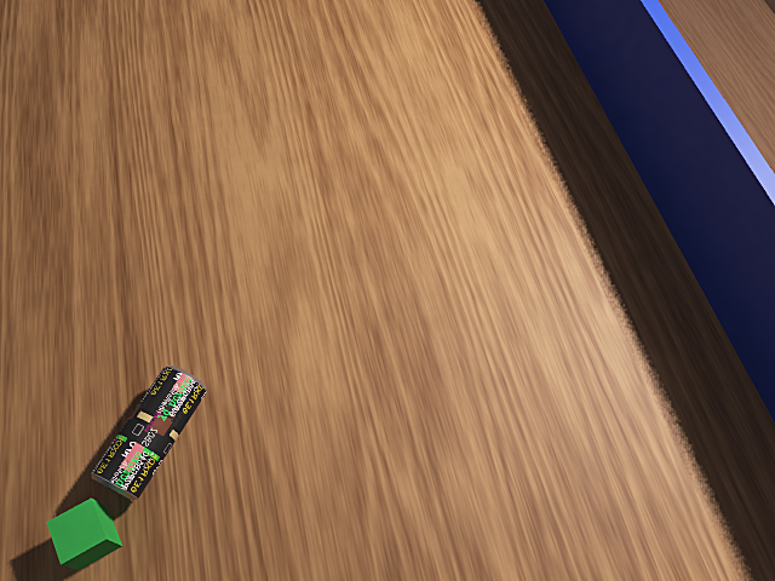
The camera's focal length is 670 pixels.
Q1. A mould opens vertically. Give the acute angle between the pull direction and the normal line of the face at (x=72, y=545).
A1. Roughly 0°

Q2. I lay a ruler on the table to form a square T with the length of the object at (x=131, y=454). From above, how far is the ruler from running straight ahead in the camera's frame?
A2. Roughly 65°

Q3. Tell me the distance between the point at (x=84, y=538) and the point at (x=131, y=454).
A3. Roughly 0.08 m

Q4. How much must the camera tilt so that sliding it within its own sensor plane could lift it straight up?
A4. Roughly 61°

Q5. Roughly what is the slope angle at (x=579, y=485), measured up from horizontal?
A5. Roughly 0°

